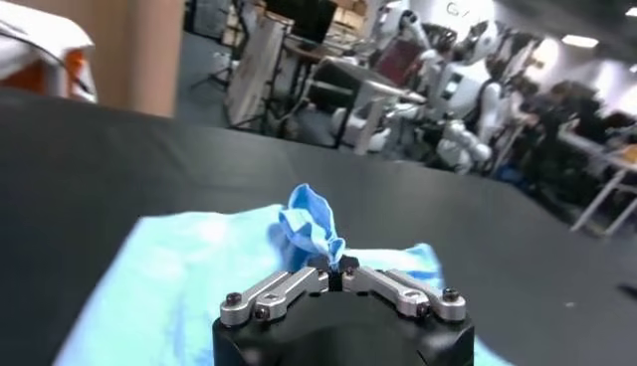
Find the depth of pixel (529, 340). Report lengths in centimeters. 37.6 cm
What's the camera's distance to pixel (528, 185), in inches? 131.5 in
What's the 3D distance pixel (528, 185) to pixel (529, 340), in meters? 3.531 m
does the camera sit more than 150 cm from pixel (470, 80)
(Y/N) Y
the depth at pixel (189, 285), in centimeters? 27.9 cm
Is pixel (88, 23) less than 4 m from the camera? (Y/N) Y
